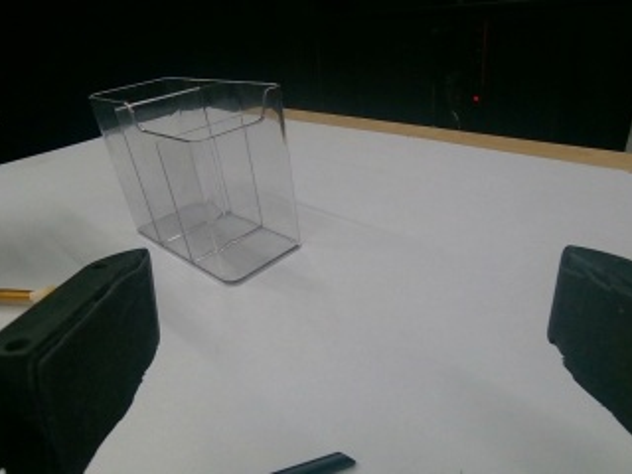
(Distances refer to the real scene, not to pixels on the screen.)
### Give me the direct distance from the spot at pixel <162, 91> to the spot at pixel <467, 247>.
23.4 centimeters

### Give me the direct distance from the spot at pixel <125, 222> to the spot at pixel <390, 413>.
26.7 centimeters

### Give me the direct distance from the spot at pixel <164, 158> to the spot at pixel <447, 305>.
16.7 centimeters

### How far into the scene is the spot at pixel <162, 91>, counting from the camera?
30.6 centimeters

